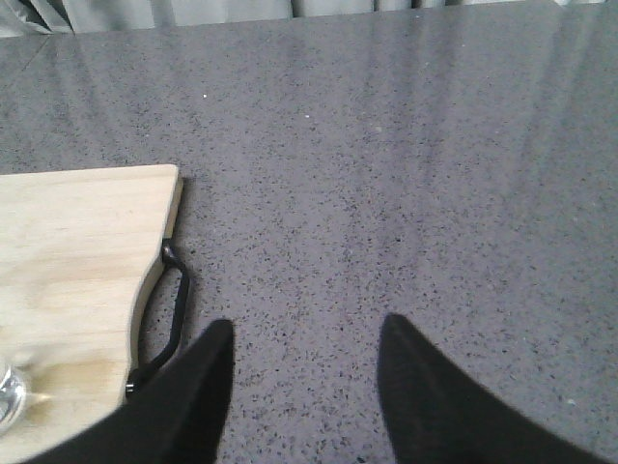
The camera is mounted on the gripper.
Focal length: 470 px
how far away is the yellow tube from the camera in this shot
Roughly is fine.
No yellow tube in view, so I can't say.
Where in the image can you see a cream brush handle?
I'd need a view that shows the cream brush handle, and this one doesn't.
Please tell me the depth of the surface at (125, 132) as seen from the camera. Roughly is fine.
Seen from the camera, the surface at (125, 132) lies at a depth of 0.46 meters.
Which one is more in the foreground, the black handle or the surface at (378, 204)?
Depth-wise, of the black handle and the surface at (378, 204), the nearer is the black handle.
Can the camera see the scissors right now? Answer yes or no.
no
